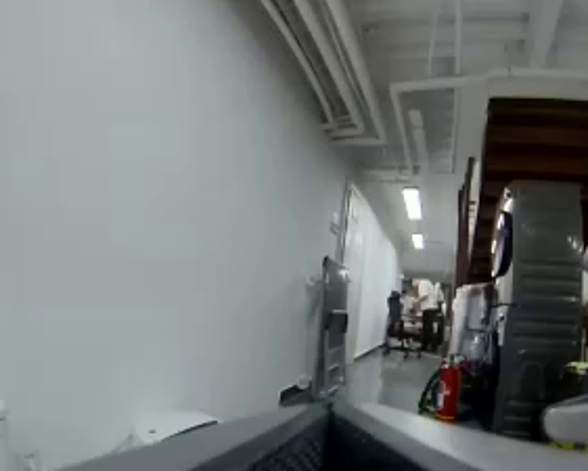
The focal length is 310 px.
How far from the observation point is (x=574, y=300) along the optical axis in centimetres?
144.2

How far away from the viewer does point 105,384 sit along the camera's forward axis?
0.907 metres

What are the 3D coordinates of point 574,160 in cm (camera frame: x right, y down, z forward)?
(234.5, -67.1, 206.9)

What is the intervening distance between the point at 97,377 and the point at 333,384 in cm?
188.1

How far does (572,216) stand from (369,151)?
7.002 feet

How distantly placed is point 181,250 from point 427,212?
4127 mm

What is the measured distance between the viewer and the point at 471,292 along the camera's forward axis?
244.9 centimetres

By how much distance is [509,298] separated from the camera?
1653 mm

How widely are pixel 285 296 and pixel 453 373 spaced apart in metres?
1.224

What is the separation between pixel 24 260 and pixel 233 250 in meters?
0.948

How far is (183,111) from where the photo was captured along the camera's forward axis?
120.7cm

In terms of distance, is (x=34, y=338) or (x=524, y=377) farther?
(x=524, y=377)

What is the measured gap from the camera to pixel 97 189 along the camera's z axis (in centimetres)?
89.9

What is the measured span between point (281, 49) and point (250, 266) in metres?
1.410

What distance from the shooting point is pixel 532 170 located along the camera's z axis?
222.7 centimetres

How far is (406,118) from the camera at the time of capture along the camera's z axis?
2460 millimetres

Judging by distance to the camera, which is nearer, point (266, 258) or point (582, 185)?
point (266, 258)

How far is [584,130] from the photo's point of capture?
75.59 inches

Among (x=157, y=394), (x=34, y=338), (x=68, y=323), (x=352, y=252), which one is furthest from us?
(x=352, y=252)

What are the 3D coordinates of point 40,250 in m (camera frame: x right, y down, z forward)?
(-0.692, 0.033, 0.743)

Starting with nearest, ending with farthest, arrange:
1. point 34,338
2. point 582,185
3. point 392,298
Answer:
point 34,338 → point 582,185 → point 392,298

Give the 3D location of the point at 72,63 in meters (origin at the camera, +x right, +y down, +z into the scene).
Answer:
(-0.654, -0.507, 0.773)

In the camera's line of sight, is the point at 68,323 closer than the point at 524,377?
Yes
